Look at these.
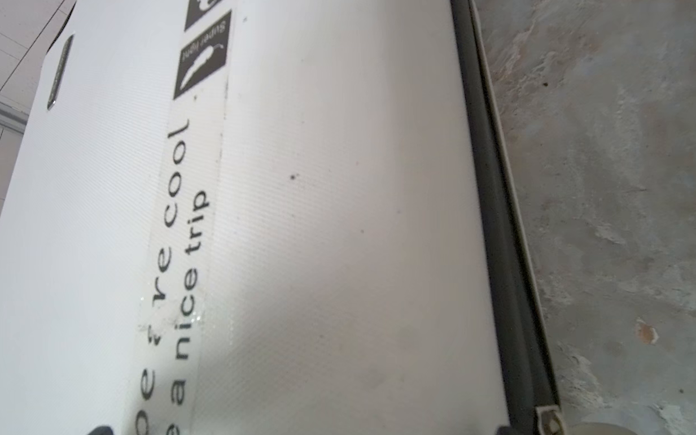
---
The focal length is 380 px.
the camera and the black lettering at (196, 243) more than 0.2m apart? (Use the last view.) No.
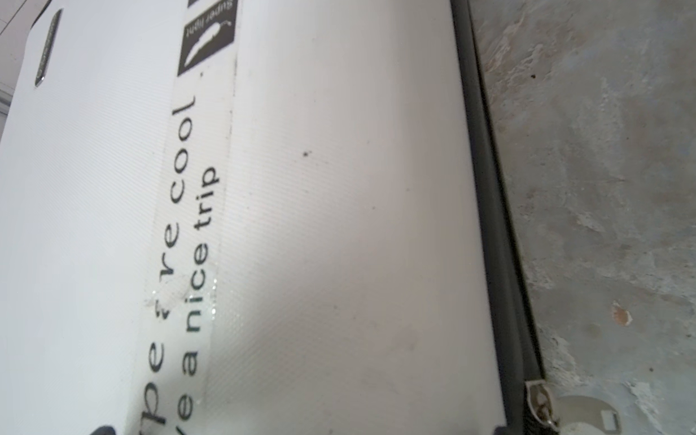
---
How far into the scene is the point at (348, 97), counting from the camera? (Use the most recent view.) ~0.095m.
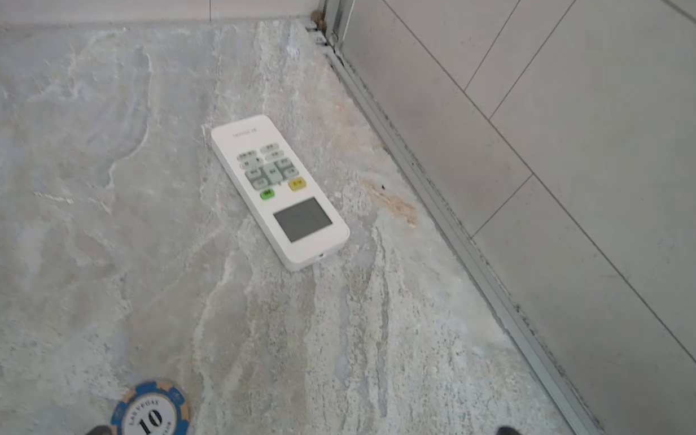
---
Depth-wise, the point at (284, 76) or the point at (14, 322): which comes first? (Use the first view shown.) The point at (284, 76).
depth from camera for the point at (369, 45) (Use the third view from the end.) ~0.104m.
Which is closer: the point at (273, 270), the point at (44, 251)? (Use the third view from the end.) The point at (273, 270).
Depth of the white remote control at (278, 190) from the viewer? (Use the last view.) ~0.289m.
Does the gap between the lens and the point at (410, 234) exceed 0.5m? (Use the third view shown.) No.
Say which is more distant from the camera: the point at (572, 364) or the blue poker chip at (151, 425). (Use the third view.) The point at (572, 364).
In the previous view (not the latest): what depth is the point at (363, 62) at ~0.097m.
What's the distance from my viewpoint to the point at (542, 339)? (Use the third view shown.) ~0.341m.
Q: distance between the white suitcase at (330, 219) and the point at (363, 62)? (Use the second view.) ~0.039m.
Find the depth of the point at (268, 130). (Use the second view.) ~0.094m.
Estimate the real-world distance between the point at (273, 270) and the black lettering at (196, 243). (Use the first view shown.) ~0.025m.
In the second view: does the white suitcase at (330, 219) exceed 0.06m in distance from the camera Yes.
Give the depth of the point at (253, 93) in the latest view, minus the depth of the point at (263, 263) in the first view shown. 0.286m.
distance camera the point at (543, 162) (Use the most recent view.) ~0.320m.
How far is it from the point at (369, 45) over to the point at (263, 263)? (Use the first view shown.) ~0.061m.
